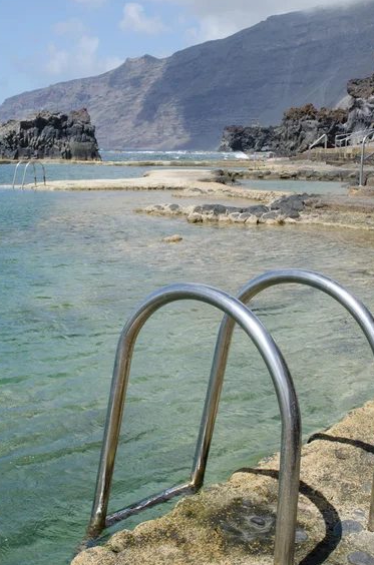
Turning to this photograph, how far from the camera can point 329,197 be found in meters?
18.0

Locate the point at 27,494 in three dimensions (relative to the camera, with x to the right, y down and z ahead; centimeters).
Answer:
(-76, 101, 304)

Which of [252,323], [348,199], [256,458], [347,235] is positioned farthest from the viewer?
[348,199]

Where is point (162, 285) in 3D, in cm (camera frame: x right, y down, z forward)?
(-30, 3, 788)

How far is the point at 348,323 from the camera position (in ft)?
20.4

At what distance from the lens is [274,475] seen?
8.53 ft

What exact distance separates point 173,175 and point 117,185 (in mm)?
8591

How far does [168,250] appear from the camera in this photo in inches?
427

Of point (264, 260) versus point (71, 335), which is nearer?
point (71, 335)

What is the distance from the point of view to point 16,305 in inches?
274

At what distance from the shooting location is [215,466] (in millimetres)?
3345

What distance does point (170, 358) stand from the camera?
525cm

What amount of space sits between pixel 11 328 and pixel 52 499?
3253 mm

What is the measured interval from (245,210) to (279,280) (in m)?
14.2

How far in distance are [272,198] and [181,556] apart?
20.2 metres

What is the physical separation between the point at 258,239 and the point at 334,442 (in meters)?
9.82

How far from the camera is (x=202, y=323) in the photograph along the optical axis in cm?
629

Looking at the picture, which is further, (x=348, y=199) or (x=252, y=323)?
(x=348, y=199)

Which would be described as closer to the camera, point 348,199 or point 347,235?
point 347,235

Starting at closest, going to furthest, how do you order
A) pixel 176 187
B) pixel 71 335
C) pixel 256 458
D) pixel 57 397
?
pixel 256 458 → pixel 57 397 → pixel 71 335 → pixel 176 187

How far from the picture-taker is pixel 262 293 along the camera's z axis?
756 centimetres

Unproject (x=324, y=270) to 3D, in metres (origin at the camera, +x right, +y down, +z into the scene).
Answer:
(1.93, -0.16, 9.00)

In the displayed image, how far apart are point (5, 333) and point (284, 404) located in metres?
4.57
